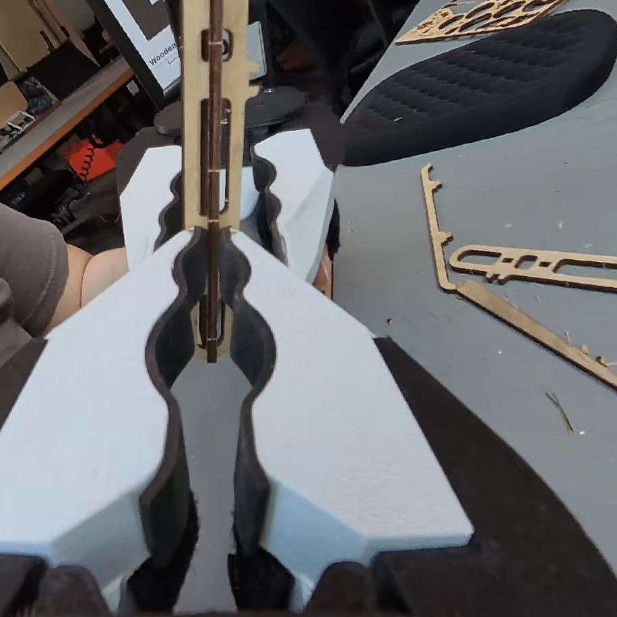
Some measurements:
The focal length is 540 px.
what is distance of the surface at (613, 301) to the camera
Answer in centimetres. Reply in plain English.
From where the picture was taken, the surface at (613, 301) is about 22.8 centimetres away.
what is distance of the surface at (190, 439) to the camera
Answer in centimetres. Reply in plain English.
From where the picture was taken, the surface at (190, 439) is about 27.6 centimetres away.
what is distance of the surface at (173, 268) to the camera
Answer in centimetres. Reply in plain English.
From where the picture was taken, the surface at (173, 268) is about 11.1 centimetres away.
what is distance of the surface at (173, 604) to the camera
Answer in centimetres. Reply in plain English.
From where the picture was taken, the surface at (173, 604) is about 20.8 centimetres away.
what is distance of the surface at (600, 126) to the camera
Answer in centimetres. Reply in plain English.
From where the picture was taken, the surface at (600, 126) is about 31.5 centimetres away.
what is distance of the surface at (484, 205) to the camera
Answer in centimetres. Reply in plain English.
From where the picture was taken, the surface at (484, 205) is about 31.0 centimetres away.
